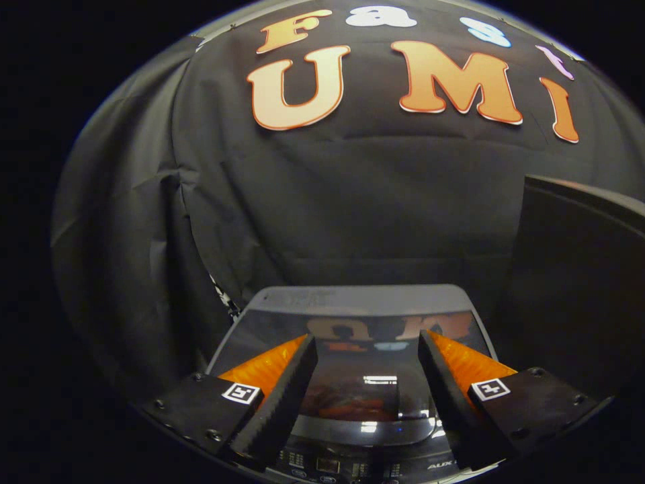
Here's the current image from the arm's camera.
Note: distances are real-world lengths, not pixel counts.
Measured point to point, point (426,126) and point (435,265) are 33.6 cm apart.
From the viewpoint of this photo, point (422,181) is 35.6 cm away.
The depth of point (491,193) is 32.6 cm.
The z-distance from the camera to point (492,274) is 39.2 cm.
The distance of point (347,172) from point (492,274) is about 43.0 cm.
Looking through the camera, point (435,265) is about 41.9 cm away.
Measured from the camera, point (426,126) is 31.9 cm away.
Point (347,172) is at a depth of 39.7 cm.
